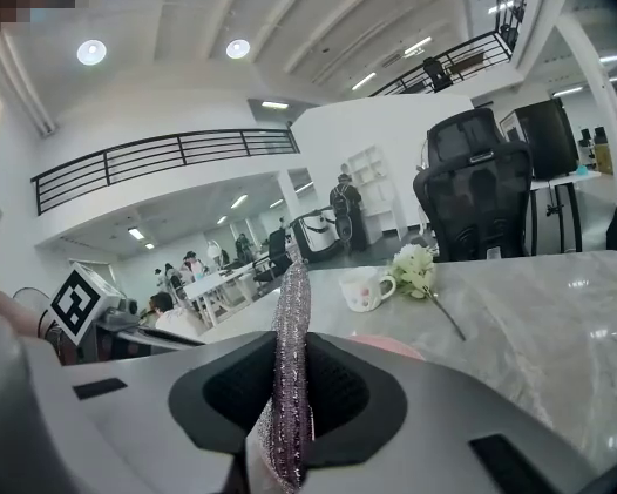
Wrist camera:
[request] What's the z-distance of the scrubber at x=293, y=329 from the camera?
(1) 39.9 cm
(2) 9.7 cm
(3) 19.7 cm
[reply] 2
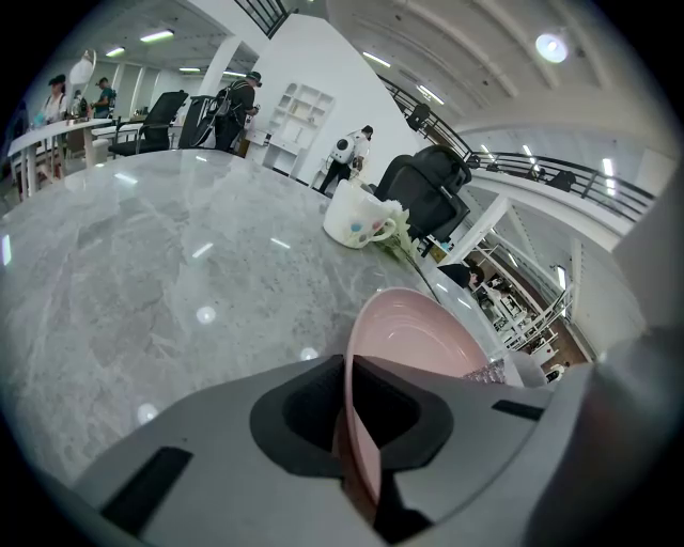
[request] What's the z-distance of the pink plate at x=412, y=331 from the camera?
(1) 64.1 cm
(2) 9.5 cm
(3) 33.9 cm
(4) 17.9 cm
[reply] 4
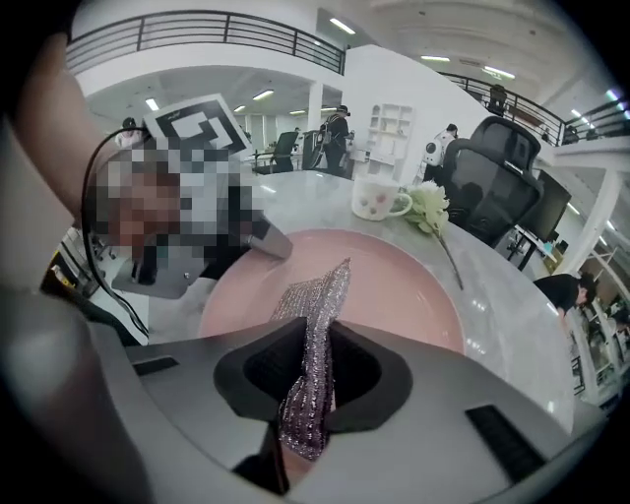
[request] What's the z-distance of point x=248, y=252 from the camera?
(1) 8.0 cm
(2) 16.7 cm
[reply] 2
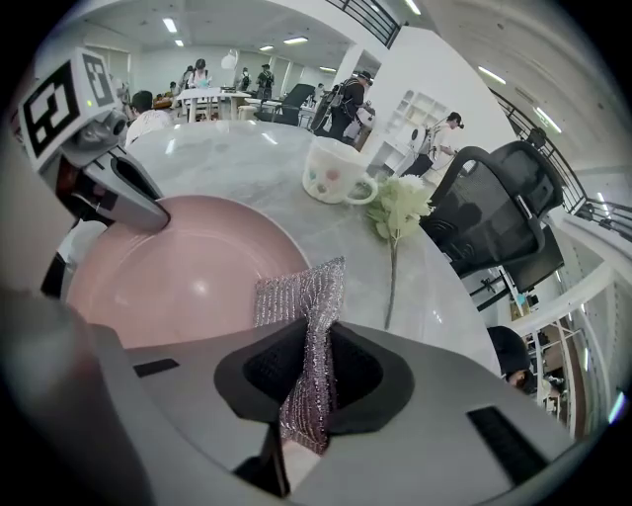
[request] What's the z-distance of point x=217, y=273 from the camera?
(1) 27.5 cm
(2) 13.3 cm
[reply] 2
